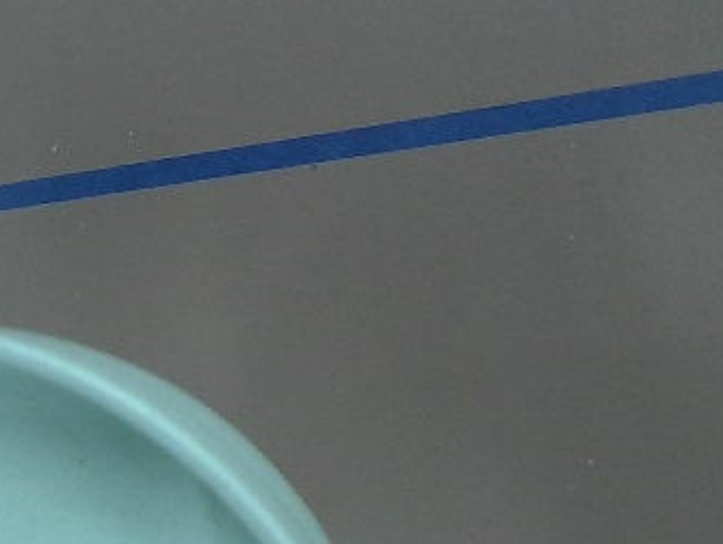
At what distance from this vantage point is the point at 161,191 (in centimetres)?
37.3

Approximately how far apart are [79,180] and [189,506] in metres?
0.219

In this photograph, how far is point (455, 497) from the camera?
36.5 centimetres

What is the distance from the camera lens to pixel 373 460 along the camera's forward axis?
1.212ft

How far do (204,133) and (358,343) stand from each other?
3.78 inches

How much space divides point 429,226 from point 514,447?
8.3cm

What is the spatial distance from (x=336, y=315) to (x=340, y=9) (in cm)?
11.0

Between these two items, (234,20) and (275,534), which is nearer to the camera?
(275,534)

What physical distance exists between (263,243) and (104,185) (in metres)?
0.067

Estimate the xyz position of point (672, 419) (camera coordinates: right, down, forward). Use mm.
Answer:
(104, 49, 348)

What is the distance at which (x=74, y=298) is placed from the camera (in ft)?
1.262

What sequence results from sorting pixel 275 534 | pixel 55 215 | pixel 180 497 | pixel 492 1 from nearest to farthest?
pixel 275 534
pixel 180 497
pixel 492 1
pixel 55 215

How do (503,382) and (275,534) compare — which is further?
(503,382)

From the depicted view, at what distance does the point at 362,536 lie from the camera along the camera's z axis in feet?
1.225

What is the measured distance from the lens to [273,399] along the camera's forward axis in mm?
374

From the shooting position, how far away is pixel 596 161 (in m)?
0.341

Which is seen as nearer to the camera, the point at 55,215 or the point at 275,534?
the point at 275,534

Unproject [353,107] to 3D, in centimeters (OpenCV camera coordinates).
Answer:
(-0.3, -5.9, 35.5)

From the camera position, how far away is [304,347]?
1.211 feet

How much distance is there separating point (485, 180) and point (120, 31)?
148mm

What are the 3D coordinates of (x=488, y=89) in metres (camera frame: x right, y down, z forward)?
(0.044, -0.063, 0.345)

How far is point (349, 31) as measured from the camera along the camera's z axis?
0.352 meters

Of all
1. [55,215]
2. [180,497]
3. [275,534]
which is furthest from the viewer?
[55,215]
